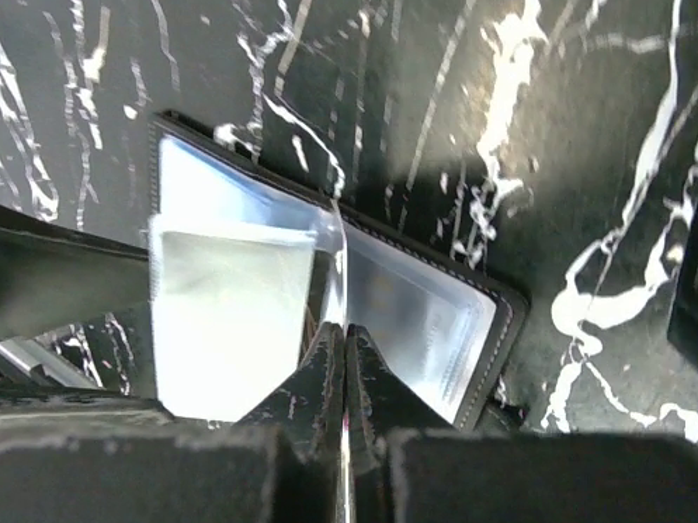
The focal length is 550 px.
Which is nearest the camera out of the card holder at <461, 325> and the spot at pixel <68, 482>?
Pretty sure it's the spot at pixel <68, 482>.

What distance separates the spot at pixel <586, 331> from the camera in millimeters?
It's roughly 145 mm from the lens.

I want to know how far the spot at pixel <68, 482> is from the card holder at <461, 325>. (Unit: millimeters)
I'd say 142 mm.

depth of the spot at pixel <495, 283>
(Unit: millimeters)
It's 155 mm away.

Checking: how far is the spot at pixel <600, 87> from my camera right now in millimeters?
I'd estimate 121 mm.

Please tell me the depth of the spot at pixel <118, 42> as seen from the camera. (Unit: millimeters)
Somewhere near 213 mm.

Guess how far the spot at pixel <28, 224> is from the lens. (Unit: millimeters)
The camera is 166 mm from the spot at pixel <28, 224>.

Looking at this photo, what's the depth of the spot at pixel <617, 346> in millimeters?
The spot at pixel <617, 346> sits about 142 mm away.

